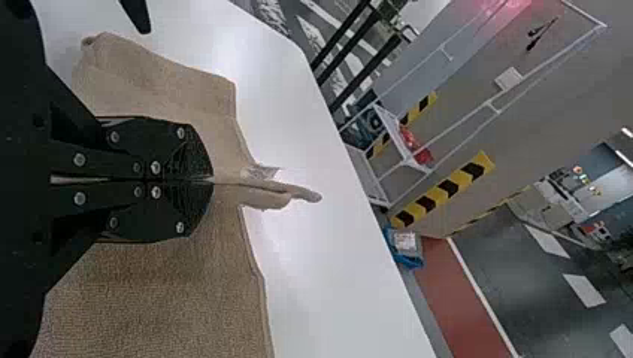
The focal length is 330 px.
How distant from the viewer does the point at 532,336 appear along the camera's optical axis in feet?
9.369

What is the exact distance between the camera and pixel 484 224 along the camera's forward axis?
4.139 meters

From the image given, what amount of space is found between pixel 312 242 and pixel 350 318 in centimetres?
10.0

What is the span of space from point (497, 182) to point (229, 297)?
2351 mm

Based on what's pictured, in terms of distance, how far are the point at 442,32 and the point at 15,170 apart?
2706 mm

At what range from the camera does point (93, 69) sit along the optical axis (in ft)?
1.123

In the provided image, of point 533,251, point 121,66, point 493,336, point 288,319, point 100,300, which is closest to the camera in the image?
point 100,300

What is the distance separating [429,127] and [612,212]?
12.150 m

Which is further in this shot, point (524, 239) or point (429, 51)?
point (524, 239)

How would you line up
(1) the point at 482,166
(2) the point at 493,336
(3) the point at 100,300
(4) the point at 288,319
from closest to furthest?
(3) the point at 100,300
(4) the point at 288,319
(1) the point at 482,166
(2) the point at 493,336

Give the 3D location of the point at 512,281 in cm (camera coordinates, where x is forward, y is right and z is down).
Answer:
(347.0, 206.6, 111.9)

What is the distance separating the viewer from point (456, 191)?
6.930ft

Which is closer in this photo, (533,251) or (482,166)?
(482,166)

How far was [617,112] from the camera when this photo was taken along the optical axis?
1.944 metres

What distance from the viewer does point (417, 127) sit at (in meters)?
2.389

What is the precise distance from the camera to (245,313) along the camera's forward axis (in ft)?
0.915

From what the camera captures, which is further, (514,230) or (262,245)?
(514,230)

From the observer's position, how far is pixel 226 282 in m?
0.286

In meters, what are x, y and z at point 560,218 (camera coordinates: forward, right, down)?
(6.943, 5.172, 0.886)

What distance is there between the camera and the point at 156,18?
1.635ft

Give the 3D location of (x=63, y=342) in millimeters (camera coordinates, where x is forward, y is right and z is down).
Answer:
(200, -160, 102)

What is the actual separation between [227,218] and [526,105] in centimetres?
205.2

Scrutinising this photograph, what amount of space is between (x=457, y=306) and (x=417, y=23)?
8117 mm
